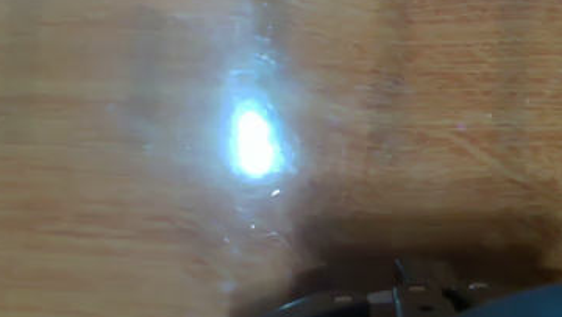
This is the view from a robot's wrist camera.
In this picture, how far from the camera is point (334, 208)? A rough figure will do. About 10 in
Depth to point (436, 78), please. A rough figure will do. About 10 in
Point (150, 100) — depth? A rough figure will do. About 10 in
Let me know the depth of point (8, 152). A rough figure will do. About 10 in
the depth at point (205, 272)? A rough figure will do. About 10 in
